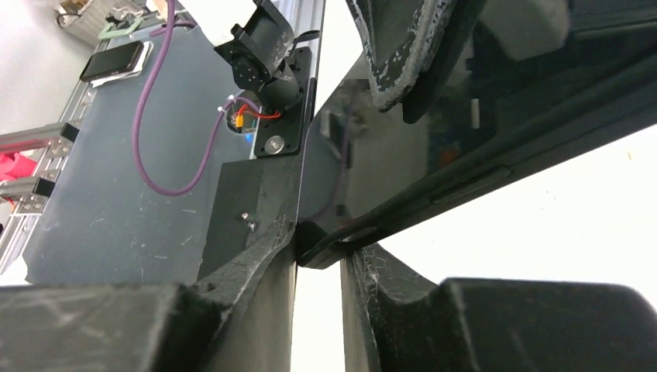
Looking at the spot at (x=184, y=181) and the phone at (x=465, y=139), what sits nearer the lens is the phone at (x=465, y=139).
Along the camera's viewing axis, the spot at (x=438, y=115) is 0.07 m out.
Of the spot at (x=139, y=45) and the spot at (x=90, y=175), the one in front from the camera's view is the spot at (x=90, y=175).
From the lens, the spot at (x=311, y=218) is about 0.13 m away.
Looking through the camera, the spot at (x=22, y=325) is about 0.03 m away.
